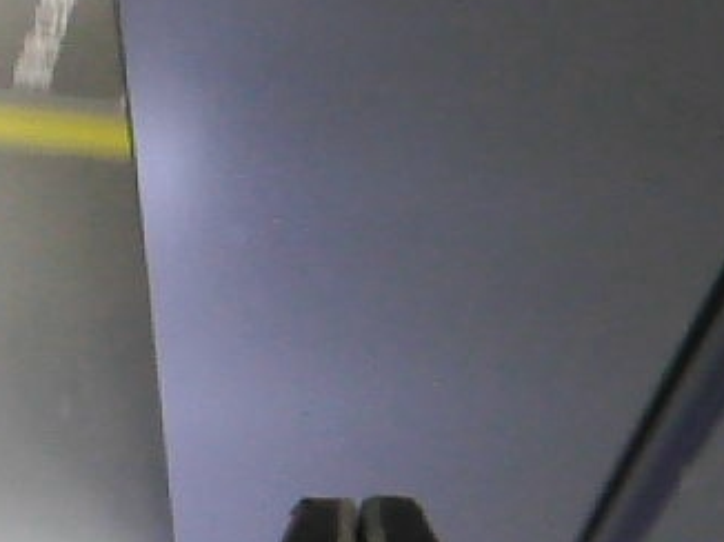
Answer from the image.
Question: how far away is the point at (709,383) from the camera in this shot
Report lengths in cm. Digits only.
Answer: 79.9

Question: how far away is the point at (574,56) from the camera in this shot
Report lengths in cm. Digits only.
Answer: 57.0

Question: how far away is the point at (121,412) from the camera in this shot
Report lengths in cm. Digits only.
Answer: 124.5

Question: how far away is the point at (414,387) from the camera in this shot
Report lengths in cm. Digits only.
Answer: 80.8

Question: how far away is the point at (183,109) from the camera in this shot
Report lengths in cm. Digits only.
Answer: 60.6

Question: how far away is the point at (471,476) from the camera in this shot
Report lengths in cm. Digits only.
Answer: 90.8

